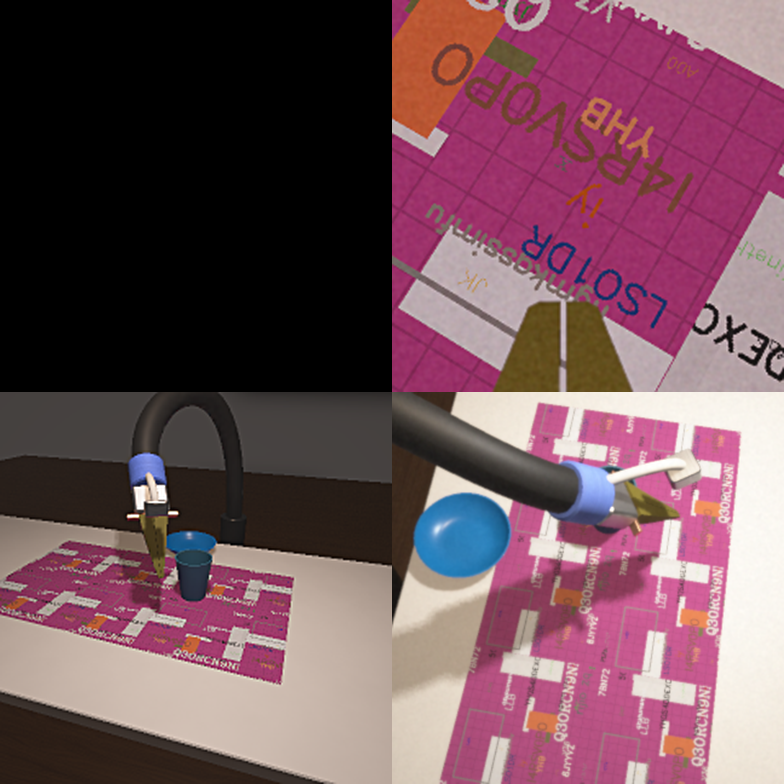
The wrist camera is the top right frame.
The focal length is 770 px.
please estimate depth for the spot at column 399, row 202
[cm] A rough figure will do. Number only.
21
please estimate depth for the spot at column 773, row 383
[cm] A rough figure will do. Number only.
20
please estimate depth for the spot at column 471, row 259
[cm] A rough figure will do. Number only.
20
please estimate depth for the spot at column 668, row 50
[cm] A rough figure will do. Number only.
22
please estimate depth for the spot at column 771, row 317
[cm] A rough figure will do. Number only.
20
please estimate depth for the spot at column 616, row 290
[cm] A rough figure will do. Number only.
20
